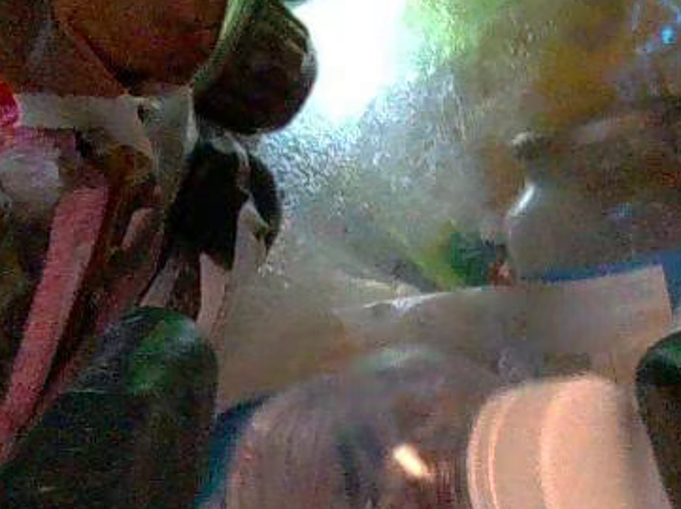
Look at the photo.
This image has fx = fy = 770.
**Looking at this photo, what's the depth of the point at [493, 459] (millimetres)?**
104 mm

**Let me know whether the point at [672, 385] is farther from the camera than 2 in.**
yes

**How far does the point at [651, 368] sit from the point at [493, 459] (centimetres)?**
2.5 cm

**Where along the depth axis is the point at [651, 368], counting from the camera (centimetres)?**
9.6 cm

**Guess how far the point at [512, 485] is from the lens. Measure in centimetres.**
10.1 cm

